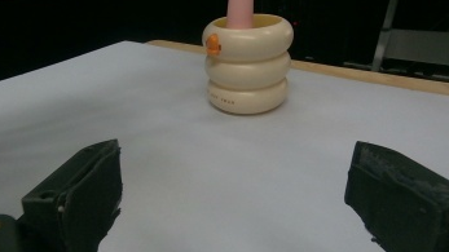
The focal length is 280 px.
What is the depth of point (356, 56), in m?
1.624
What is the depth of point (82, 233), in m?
0.069
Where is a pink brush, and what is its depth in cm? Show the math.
Position in the image: (245, 3)
Endpoints: (228, 7), (252, 7)
Size in the image = 252 - 228 = 24 px
Actual size ~ 2.7 cm
Distance = focal length * actual size / size in the image = 280 * 2.7 / 24 = 31.5 cm
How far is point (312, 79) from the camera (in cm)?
41.2
